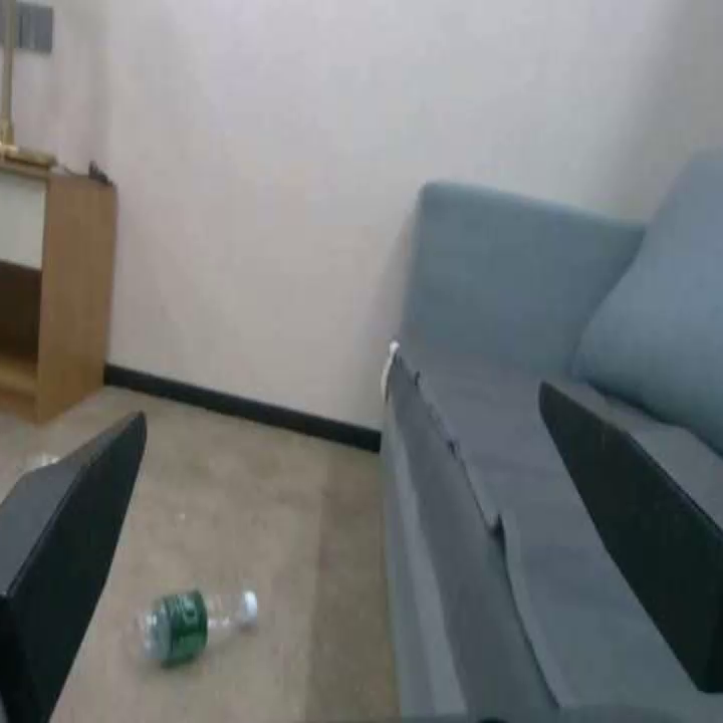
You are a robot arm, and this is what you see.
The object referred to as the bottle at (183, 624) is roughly 167 mm long.
